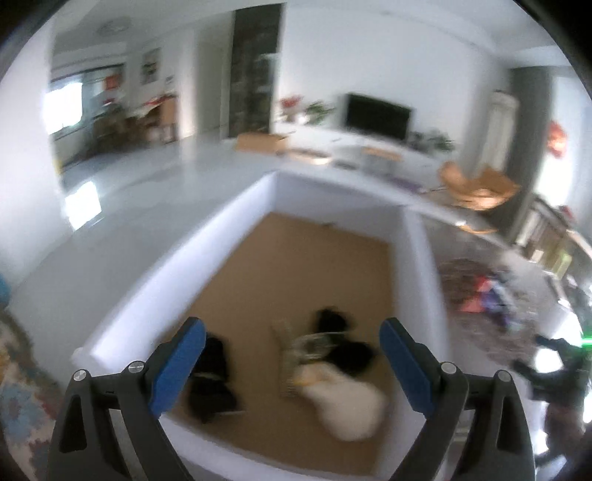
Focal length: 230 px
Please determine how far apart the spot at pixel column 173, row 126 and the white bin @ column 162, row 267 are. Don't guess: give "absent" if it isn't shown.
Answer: about 4.30 m
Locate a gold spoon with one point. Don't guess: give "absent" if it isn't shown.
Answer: absent
